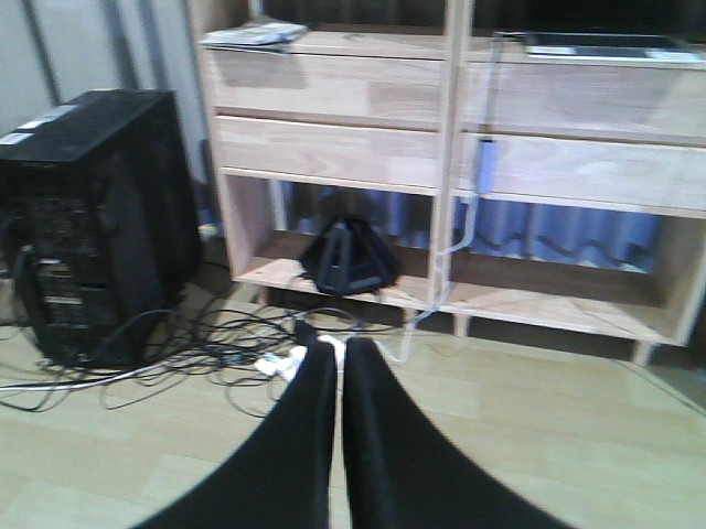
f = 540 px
- I'd like to know how much farther point (471, 336) is than point (343, 60) from where the camera is.
- roughly 0.35 m
- In this photo, does point (94, 425) lie less than 2 m from the point the shot was taken from? Yes or no?
- yes
- Please tell me whether point (245, 393) or point (194, 238) is farther from the camera.
- point (194, 238)
- I need to know if point (370, 86) is closer than 2.3 m to the camera. Yes or no?
- yes
